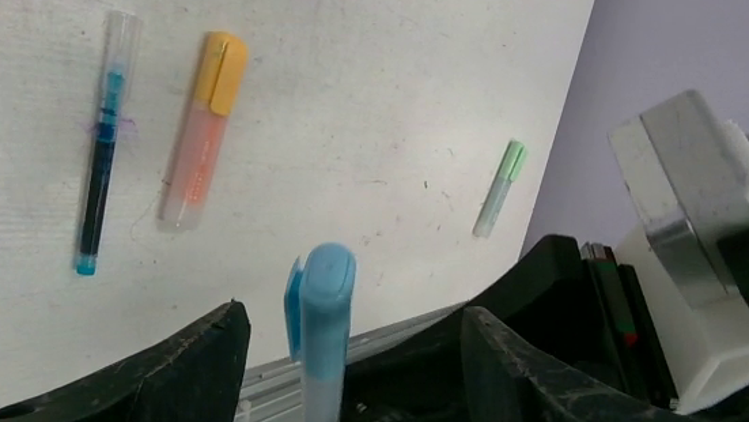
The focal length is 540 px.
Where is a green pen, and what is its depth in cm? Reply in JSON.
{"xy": [500, 188], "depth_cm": 63.3}
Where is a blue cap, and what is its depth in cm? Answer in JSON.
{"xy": [321, 311], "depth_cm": 14.1}
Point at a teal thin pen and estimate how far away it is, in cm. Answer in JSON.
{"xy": [103, 150], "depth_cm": 28.0}
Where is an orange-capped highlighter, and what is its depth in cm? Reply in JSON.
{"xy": [222, 70], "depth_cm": 30.4}
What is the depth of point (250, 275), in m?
0.399
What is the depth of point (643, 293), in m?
0.183
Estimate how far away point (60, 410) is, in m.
0.075
